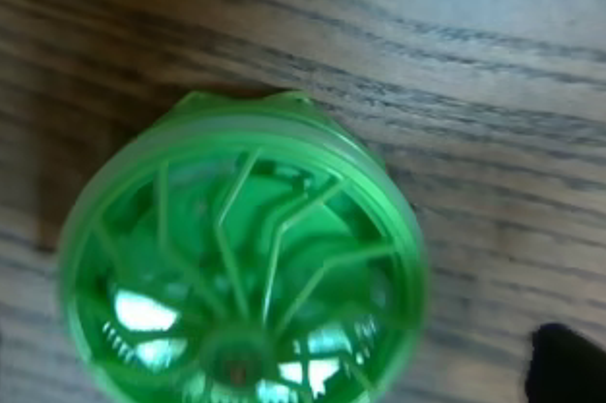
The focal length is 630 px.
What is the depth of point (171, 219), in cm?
8.3
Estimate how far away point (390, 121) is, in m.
0.10
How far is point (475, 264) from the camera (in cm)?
11.0
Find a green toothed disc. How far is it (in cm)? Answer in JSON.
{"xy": [242, 266], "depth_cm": 8.5}
